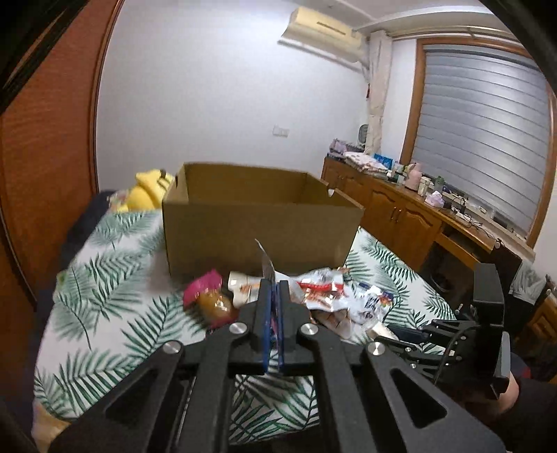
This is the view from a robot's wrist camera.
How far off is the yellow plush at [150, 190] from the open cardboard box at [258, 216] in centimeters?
Approximately 79.8 centimetres.

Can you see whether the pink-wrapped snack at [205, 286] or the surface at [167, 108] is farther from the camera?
The surface at [167, 108].

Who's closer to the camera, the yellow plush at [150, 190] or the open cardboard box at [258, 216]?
The open cardboard box.

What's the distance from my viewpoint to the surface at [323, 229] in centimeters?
Approximately 32.7 centimetres.

